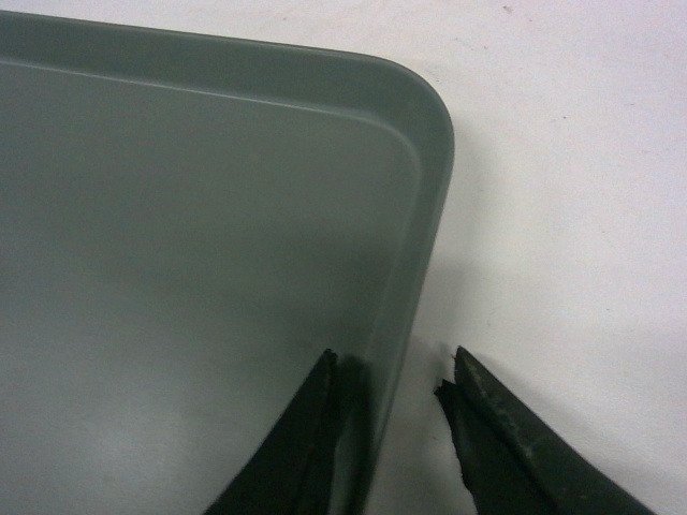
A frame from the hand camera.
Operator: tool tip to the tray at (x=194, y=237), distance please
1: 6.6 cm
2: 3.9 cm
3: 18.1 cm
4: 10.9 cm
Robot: 1
